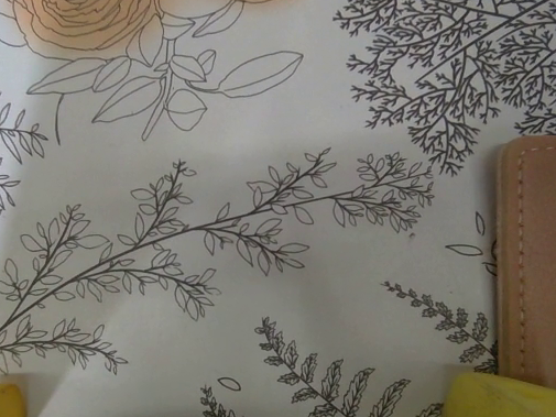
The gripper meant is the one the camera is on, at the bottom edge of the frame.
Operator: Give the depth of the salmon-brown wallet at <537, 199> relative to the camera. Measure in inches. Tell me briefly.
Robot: The camera is 3.5 inches from the salmon-brown wallet at <537, 199>.
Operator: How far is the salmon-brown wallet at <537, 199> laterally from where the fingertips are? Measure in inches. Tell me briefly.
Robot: 2.5 inches to the right, roughly.
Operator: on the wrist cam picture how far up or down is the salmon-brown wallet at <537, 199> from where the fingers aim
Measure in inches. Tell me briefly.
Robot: Shift 1.6 inches up to line up.
